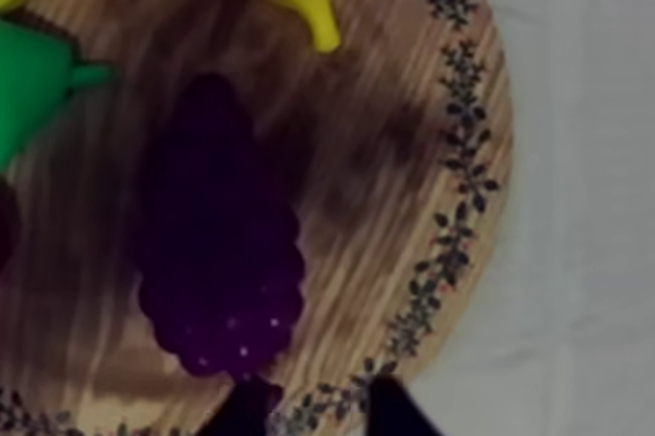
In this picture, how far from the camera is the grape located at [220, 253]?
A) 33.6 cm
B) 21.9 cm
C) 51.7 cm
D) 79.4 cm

B

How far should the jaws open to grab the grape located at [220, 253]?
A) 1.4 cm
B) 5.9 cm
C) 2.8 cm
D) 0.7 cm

B

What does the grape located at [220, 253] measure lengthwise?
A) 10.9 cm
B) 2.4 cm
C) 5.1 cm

A

